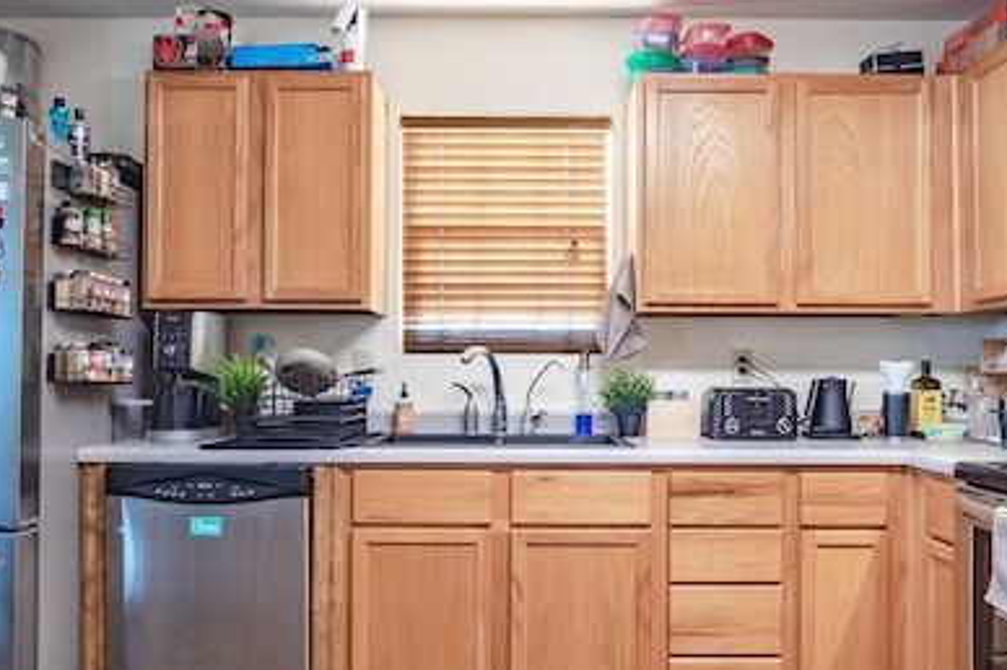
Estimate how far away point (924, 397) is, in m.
3.05
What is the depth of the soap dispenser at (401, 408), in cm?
310.7
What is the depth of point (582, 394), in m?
3.20
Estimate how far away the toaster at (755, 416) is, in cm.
297.5
